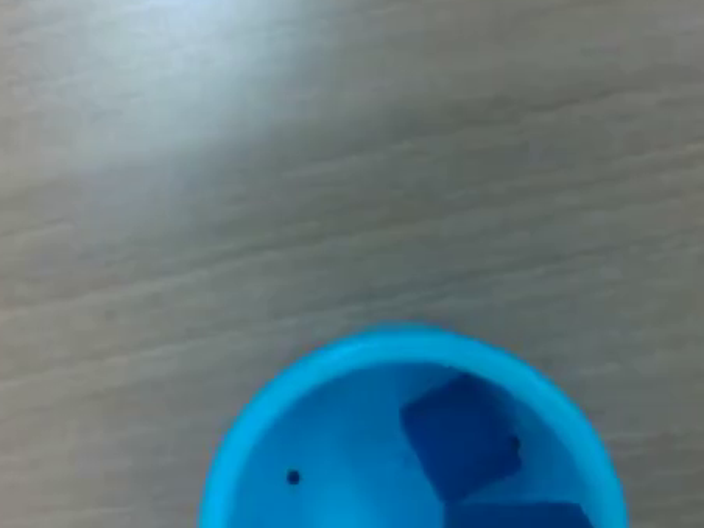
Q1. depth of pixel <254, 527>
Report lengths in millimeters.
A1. Approximately 253 mm.

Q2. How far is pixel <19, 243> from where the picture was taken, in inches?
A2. Depth: 11.4 in.

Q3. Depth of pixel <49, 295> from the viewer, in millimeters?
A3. It's 291 mm away.

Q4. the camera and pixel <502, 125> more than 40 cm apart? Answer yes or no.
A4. No.

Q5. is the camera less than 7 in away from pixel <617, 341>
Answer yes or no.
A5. No.

